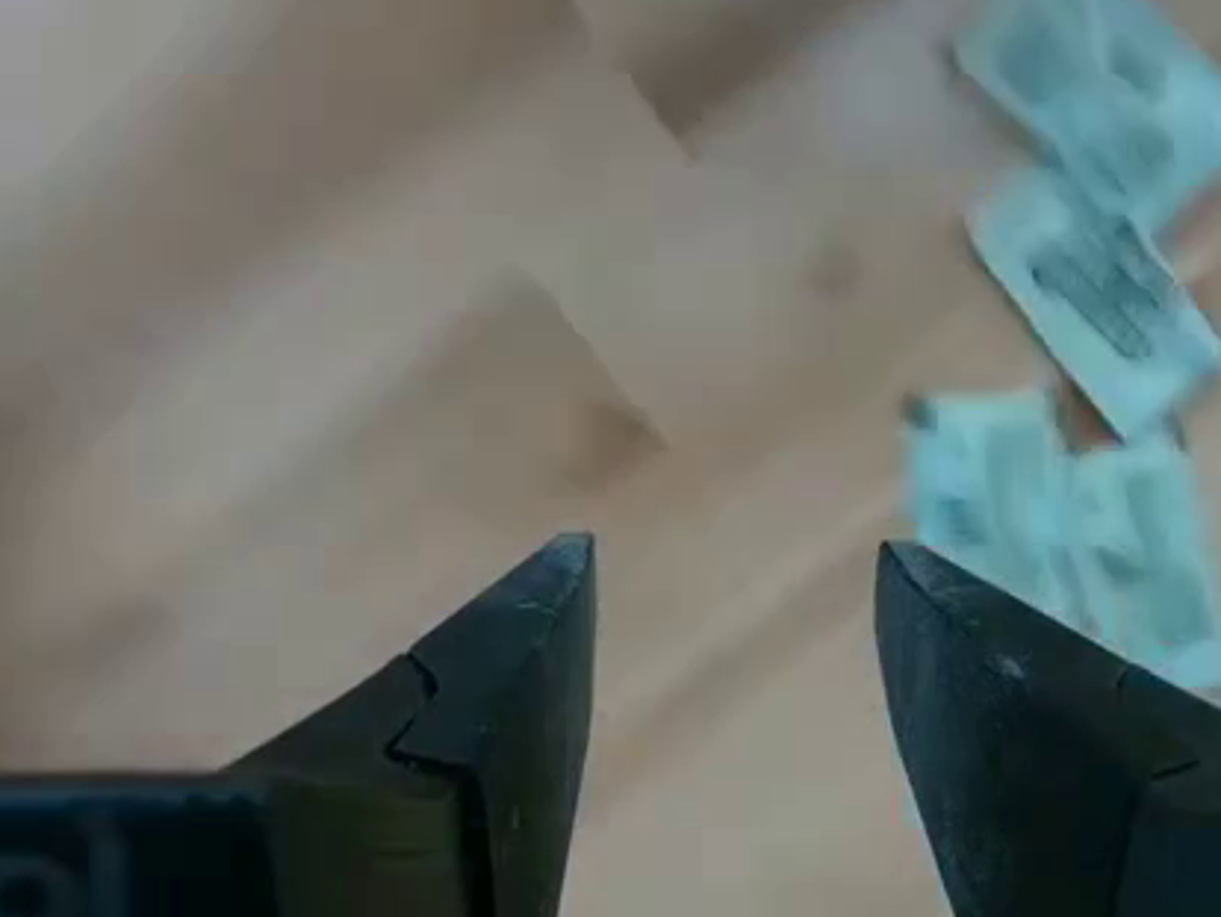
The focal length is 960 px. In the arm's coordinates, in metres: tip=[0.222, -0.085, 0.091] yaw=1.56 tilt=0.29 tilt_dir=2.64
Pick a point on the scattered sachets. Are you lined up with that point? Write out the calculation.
Scattered sachets: pixel (1098, 269)
Spot straight below the gripper: (647, 474)
Offset right in the picture ≈ 0.098 m
Offset up in the picture ≈ 0.043 m
Picture right, in the arm's axes = (cos(yaw), sin(yaw)) = (cos(1.56), sin(1.56)) = (0.011, 1.000)
Picture up, in the arm's axes = (-sin(yaw), cos(yaw)) = (-1.000, 0.011)
Move = offset right * picture right + offset up * picture up = 0.098 * (0.011, 1.000) + 0.043 * (-1.000, 0.011) = (-0.042, 0.098) m
Goal = tip + move = (0.222, -0.085) + (-0.042, 0.098) = (0.180, 0.013) m
Distance to move = sqrt((-0.042)^2 + 0.098^2) = 0.107 m
Lined up (within 0.02 m)? 0.107 >= 0.02, so no
